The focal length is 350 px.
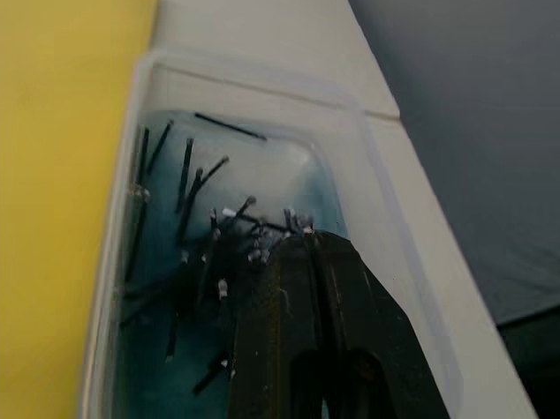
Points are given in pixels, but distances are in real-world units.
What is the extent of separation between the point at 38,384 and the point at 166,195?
0.10 meters

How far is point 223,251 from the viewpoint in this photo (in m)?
0.18

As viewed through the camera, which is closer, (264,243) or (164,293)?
(164,293)

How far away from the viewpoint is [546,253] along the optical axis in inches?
12.17

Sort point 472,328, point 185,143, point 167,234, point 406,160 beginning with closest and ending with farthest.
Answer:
point 167,234 < point 185,143 < point 472,328 < point 406,160

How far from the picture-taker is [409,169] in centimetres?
32.8

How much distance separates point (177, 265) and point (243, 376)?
4.98 inches

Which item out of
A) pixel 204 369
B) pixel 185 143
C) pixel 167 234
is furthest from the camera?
pixel 185 143

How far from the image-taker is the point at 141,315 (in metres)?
0.16

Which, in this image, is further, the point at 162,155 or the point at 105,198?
the point at 162,155

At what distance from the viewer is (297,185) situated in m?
0.24

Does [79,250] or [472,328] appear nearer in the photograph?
[79,250]

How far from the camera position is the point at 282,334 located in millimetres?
60

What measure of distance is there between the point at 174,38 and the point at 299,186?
0.563 ft

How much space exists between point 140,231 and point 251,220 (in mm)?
62

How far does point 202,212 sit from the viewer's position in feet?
0.64

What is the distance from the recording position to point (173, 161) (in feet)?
0.68

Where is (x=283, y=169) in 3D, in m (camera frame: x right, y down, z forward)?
(0.002, -0.028, 0.240)

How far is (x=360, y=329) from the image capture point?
0.06m

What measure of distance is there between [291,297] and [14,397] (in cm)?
12.8

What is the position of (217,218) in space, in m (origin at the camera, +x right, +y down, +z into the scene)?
(-0.035, 0.005, 0.196)

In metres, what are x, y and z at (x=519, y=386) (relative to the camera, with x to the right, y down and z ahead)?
(0.175, 0.129, 0.248)

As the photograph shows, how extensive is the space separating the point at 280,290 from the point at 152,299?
0.11 meters
